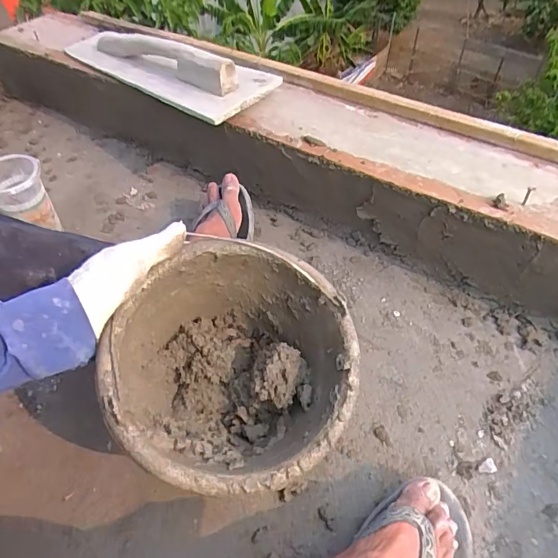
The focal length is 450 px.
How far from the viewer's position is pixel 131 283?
1.396 ft

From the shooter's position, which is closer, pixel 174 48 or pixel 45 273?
pixel 45 273

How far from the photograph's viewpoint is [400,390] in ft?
1.992

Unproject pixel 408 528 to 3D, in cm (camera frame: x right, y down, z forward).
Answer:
(12.6, 24.4, 43.9)

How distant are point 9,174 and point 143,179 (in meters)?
0.219

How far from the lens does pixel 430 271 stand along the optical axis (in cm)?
71.3

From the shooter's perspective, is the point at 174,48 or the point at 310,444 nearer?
the point at 310,444

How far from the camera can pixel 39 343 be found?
39.0cm

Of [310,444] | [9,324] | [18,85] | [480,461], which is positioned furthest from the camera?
[18,85]

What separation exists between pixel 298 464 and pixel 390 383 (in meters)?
0.237

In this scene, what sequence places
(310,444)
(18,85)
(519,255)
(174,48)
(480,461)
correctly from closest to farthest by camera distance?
(310,444)
(480,461)
(519,255)
(174,48)
(18,85)

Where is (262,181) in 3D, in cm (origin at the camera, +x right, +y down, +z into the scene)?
(-2.8, -17.1, 78.8)

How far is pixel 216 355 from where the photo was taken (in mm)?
543

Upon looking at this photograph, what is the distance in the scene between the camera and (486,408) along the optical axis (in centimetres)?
58.4

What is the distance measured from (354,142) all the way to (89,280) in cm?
49.7

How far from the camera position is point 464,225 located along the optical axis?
2.049 ft

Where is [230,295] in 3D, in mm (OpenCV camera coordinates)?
(-60, 21, 561)

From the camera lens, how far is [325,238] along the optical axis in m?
0.778

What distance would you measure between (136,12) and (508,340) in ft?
6.125

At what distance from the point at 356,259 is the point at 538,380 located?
31.1 cm

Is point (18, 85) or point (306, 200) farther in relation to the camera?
point (18, 85)

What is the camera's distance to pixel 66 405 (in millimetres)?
617

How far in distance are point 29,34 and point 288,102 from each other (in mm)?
578
